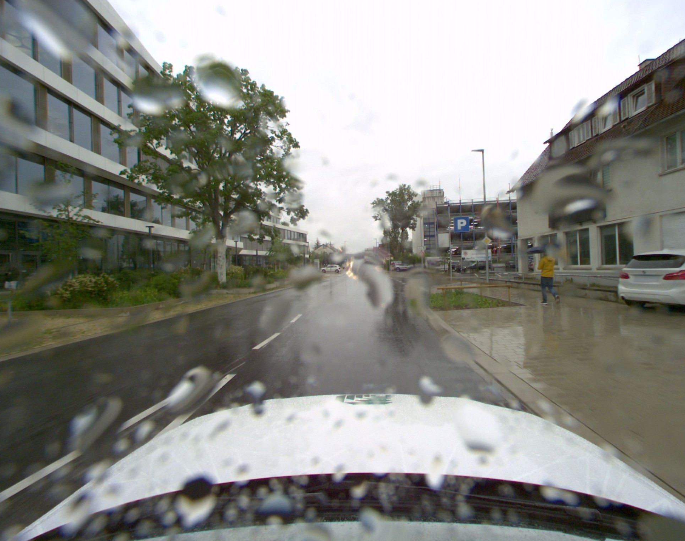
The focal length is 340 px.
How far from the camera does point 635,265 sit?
331 inches

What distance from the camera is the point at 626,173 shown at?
1425 cm

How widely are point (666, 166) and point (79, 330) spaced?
19922 mm

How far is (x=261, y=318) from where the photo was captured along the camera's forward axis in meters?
10.1

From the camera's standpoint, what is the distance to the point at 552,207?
65.3 ft

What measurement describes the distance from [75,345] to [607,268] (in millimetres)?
19800

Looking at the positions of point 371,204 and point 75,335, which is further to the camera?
point 371,204

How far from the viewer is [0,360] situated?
243 inches

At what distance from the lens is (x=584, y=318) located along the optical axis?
809 cm

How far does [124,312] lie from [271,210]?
14.9 m

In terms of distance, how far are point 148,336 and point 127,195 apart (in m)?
26.9

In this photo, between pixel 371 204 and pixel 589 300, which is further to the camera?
pixel 371 204

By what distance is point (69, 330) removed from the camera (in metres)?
8.97

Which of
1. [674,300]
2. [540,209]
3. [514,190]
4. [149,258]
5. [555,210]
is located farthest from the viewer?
[149,258]

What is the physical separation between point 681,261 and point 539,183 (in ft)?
50.1

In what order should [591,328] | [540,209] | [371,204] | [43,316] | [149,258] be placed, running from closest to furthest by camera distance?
[591,328], [43,316], [540,209], [149,258], [371,204]

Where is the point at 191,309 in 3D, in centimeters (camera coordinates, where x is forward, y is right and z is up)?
(1289, -549, -139)

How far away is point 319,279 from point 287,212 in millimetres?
15523

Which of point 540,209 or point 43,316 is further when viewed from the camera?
point 540,209

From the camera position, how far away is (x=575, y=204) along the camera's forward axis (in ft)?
57.7

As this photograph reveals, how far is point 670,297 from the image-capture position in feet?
25.2

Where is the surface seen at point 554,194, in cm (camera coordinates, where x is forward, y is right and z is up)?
(2022, 1292, 457)

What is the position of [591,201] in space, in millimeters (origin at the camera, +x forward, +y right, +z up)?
(16370, 12346, 3371)
